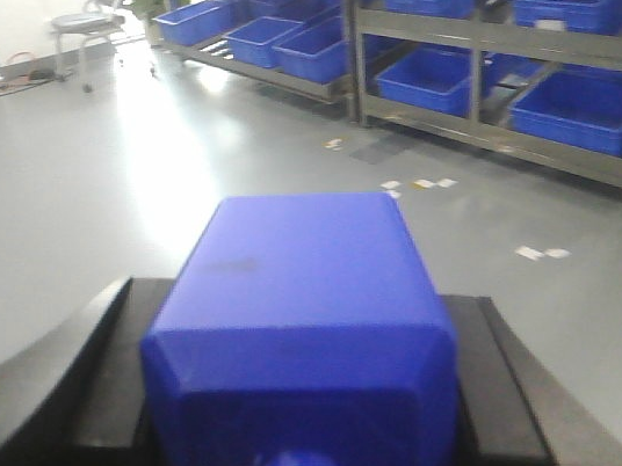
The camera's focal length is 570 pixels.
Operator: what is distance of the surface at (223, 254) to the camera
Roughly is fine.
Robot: about 10 cm
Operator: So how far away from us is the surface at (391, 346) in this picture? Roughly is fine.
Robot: about 7 cm
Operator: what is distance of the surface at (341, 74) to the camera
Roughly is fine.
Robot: about 282 cm
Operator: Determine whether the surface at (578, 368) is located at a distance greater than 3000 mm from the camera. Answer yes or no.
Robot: no
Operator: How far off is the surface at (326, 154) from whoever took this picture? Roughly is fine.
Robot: about 260 cm
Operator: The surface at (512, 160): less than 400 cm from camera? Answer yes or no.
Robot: yes
